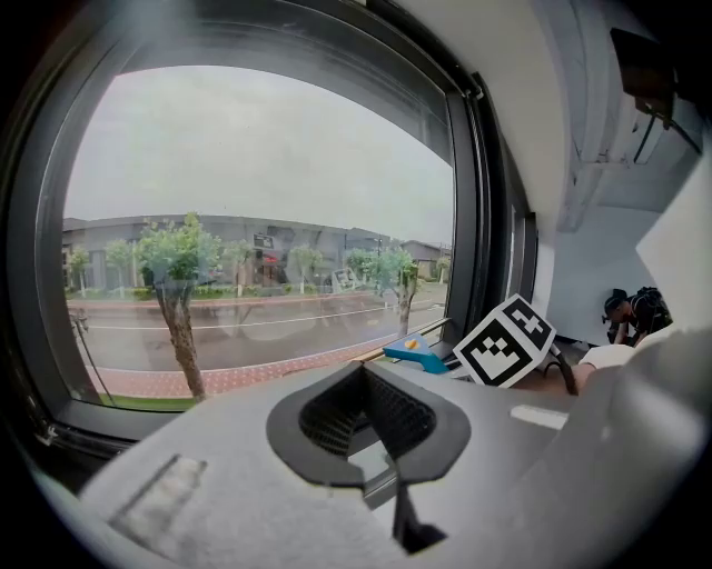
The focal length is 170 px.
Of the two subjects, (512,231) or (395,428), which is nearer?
(395,428)

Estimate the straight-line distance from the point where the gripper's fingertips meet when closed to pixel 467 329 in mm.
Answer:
362

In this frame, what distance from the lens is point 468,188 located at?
0.333 metres

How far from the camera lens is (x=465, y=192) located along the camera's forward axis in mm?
342

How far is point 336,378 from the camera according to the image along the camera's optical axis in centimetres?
8.2

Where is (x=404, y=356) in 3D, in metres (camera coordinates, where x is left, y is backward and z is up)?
(-0.071, -0.246, -0.119)

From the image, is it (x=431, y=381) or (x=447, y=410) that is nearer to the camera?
(x=447, y=410)

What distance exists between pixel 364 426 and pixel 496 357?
19.3cm

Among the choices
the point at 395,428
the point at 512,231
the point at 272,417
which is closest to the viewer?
the point at 272,417

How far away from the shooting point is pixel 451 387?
6.6cm

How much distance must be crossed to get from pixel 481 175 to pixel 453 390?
0.457m

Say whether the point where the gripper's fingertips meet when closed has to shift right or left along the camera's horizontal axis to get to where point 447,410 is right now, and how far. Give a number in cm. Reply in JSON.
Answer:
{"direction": "right", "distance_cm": 2.6}

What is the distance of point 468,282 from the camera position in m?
0.353

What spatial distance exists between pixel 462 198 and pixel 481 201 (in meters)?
0.048

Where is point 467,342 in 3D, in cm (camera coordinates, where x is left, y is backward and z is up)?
(-10.7, -14.4, -6.1)

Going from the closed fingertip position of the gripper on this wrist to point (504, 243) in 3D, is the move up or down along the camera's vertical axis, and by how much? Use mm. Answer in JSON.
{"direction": "up", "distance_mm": 140}

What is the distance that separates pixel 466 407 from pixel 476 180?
458mm

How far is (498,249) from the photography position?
1.062 feet

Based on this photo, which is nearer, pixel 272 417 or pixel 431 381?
pixel 272 417

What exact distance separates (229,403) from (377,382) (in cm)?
7.3

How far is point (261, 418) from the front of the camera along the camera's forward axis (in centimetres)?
4.7

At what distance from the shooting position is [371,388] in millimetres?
90

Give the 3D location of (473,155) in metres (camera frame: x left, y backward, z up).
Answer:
(-0.281, -0.308, 0.311)

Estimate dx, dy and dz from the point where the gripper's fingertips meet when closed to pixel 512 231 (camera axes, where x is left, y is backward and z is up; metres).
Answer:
(-0.354, -0.198, 0.170)

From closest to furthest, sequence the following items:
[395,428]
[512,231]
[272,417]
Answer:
[272,417] → [395,428] → [512,231]

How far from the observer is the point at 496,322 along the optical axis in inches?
4.98

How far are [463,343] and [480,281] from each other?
0.264 m
